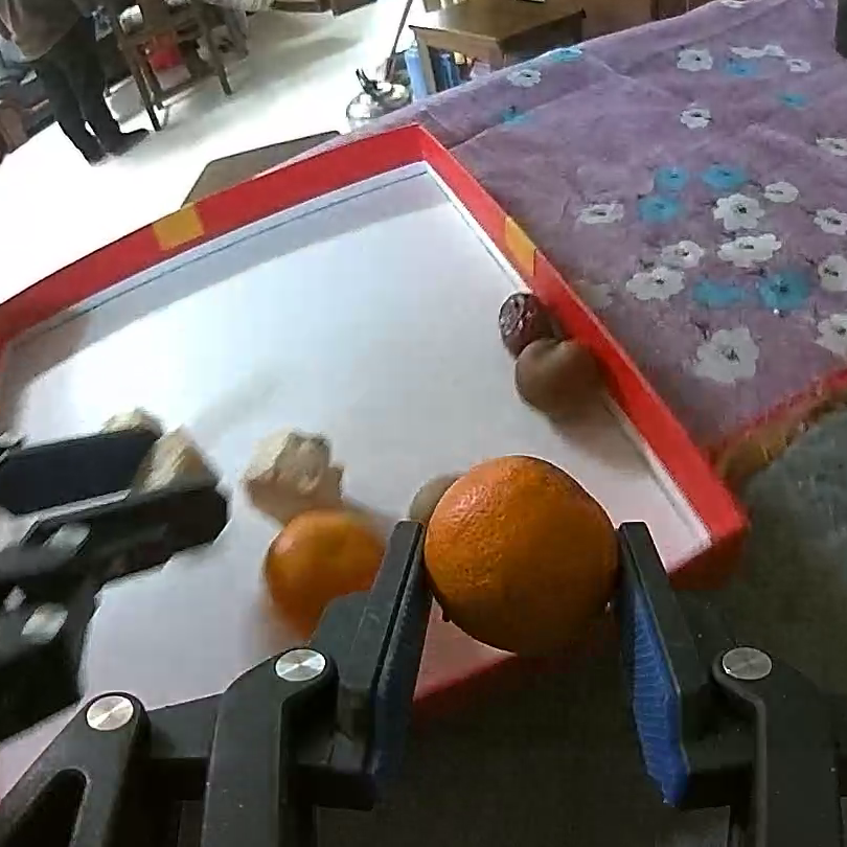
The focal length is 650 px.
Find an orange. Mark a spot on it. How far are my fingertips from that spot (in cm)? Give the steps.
Where the fingertips would meet: pixel (515, 558), depth ≈ 12.9 cm
Orange: pixel (523, 553), depth ≈ 9.9 cm
Ahead = object depth − fingertip depth = 9.9 − 12.9 = -3.0 cm
Right of the fingertips ≈ 0.1 cm
Down from the fingertips ≈ -0.9 cm
Straight-line distance = √(ahead² + right² + down²) = √((-3.0)² + 0.1² + (-0.9)²) = 3.1 cm
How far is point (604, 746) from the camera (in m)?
0.136
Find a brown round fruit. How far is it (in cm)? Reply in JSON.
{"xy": [523, 318], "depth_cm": 21.2}
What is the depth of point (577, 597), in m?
0.101
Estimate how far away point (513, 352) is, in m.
0.214
